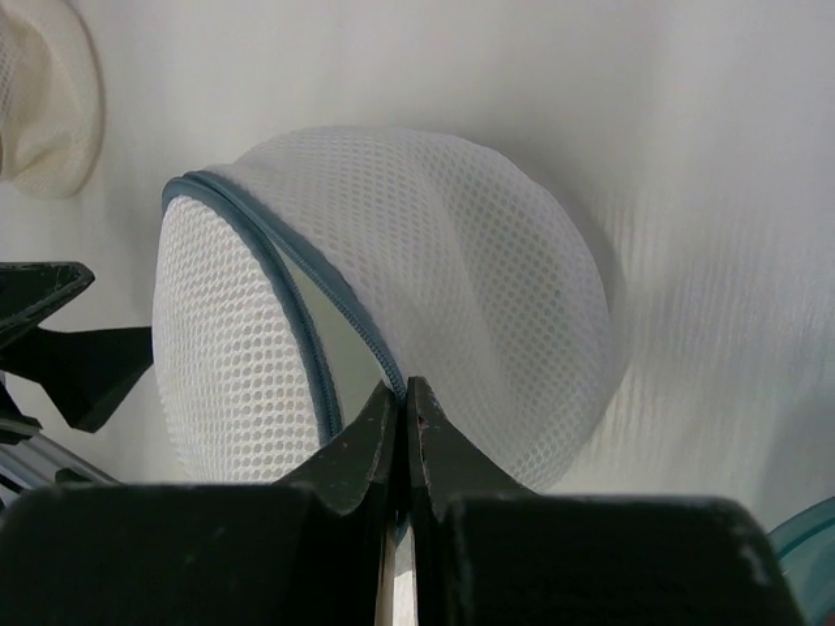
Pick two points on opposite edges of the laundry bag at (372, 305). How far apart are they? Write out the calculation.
Physical size ≈ 17.4 cm
Edges: (155, 301), (607, 311)
Apparent size = √((607 − 155)² + (311 − 301)²) = 452 px
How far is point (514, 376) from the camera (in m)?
0.18
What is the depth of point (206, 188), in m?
0.16
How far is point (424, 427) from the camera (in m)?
0.10
